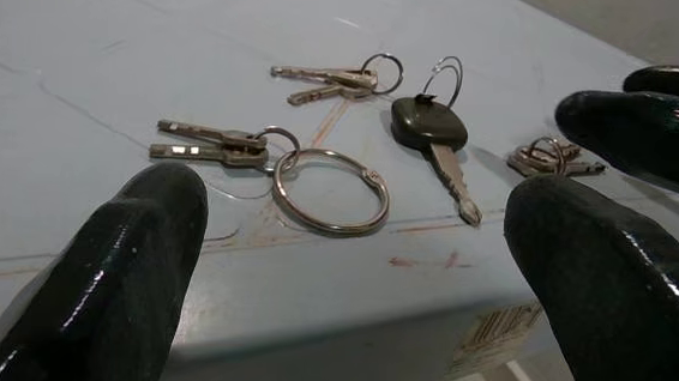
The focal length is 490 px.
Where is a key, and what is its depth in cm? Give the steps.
Pixel: (229, 157)
Endpoints: (150, 151), (267, 159)
Size in pixels = √((267 - 150)² + (159 - 151)²) = 117 px
Real size ≈ 4.1 cm
Depth = focal length × real size / size in pixels = 490 × 4.1 / 117 = 17.2 cm
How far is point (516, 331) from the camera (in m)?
0.161
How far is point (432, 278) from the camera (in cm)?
15.2
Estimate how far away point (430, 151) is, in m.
0.215
